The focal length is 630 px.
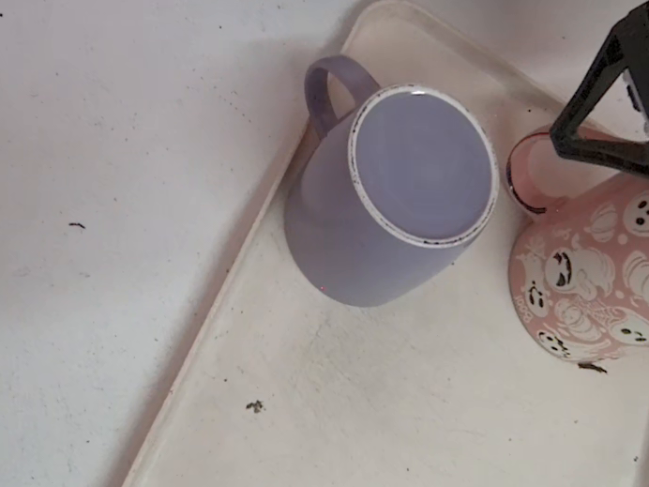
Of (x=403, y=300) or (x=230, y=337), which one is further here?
(x=403, y=300)

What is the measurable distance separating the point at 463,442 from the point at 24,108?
0.939 feet

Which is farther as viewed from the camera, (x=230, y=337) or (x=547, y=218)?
(x=547, y=218)

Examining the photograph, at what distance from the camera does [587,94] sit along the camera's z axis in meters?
0.295

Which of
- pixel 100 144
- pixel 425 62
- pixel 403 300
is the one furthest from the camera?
pixel 425 62

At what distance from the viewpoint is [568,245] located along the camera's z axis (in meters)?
0.340

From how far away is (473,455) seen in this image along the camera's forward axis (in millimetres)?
343

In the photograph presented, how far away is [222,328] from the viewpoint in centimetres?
32.0

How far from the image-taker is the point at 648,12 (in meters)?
0.246

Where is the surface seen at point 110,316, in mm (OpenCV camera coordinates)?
(-106, 34, 307)

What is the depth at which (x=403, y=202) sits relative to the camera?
0.275 m

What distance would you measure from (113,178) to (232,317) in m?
0.092

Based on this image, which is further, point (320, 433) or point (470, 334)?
point (470, 334)

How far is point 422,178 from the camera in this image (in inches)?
11.08

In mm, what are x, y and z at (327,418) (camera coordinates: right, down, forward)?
(1, 85, 324)

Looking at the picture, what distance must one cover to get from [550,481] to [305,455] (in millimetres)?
143

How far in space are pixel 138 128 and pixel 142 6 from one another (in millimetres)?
72

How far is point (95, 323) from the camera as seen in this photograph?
0.304 meters

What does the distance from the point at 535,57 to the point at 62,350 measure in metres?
0.348

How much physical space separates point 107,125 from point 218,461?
0.174 m

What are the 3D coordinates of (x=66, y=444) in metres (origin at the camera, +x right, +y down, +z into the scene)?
(-0.120, 0.087, 0.286)

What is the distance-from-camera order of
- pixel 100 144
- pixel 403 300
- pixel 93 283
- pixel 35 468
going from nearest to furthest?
pixel 35 468, pixel 93 283, pixel 100 144, pixel 403 300

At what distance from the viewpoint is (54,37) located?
33.9cm
